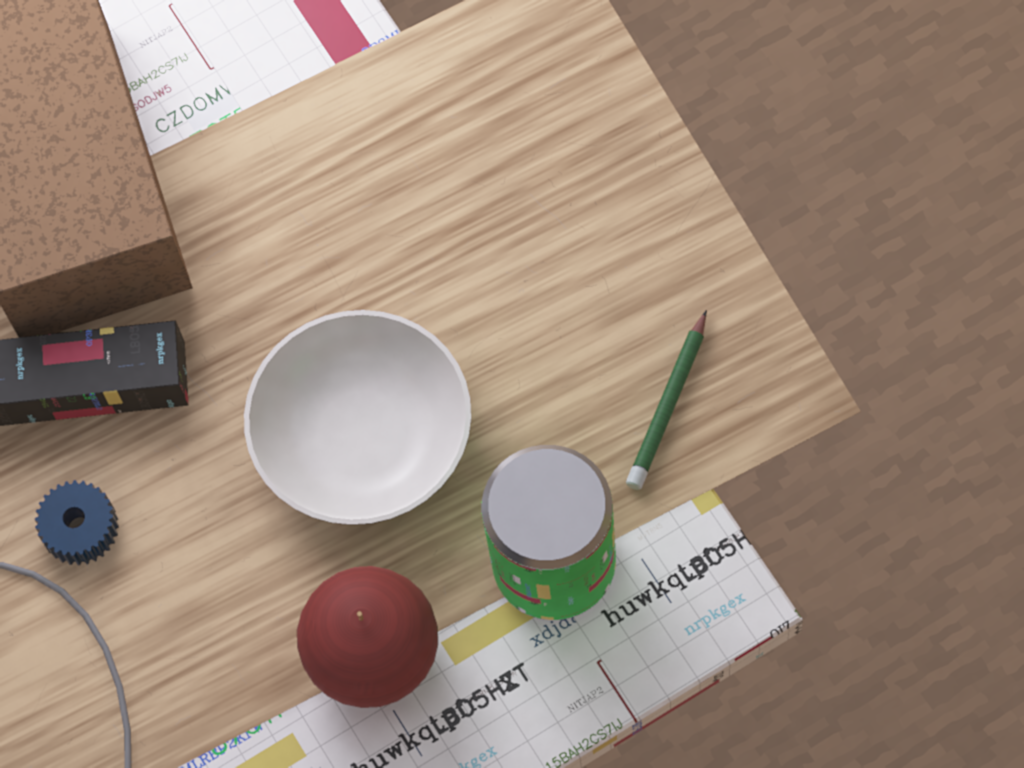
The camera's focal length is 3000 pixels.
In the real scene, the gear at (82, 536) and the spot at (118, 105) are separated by 0.26 meters, point to point.
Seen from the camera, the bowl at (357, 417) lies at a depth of 1.82 meters.
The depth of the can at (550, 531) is 1.68 meters.
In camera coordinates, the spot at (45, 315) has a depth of 1.83 meters.
